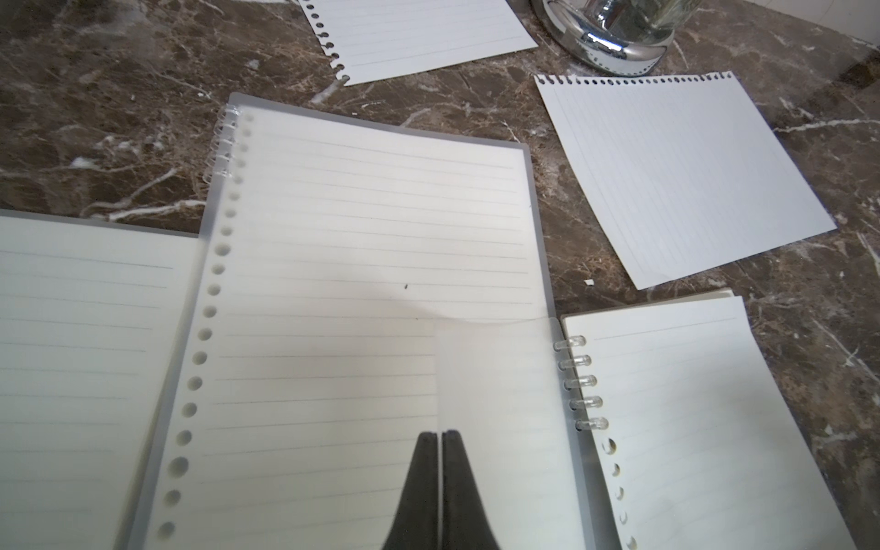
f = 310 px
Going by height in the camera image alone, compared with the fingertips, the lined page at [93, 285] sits higher.
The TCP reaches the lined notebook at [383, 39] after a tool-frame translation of 40 mm left, 131 mm up and 219 mm forward.
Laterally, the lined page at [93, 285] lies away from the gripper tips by 151 mm left.
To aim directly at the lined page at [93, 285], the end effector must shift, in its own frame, up.
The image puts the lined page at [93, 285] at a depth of 135 mm.
